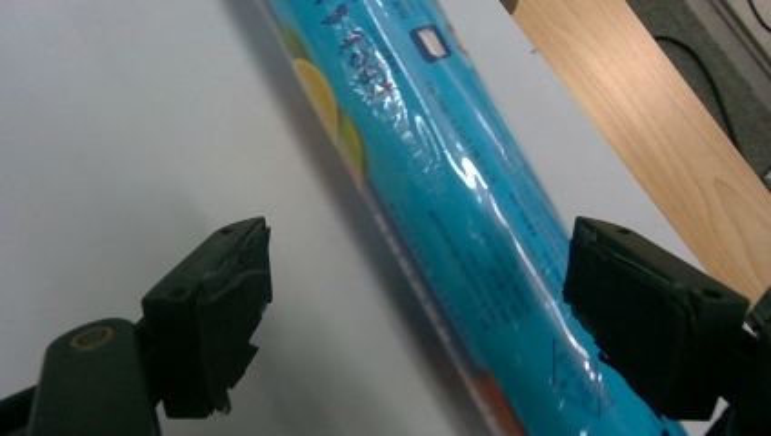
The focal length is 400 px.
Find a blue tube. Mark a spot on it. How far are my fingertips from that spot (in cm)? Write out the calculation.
Where the fingertips would meet: pixel (416, 240), depth ~ 11.2 cm
Blue tube: pixel (408, 113), depth ~ 12.6 cm
Ahead = object depth - fingertip depth = 12.6 - 11.2 = 1.4 cm
Right of the fingertips ~ -0.1 cm
Down from the fingertips ~ -4.0 cm
Straight-line distance = sqrt(ahead**2 + right**2 + down**2) = sqrt(1.4**2 + (-0.1)**2 + (-4.0)**2) = 4.2 cm
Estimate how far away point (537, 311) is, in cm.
11.7
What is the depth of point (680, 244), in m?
0.200
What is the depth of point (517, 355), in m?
0.123
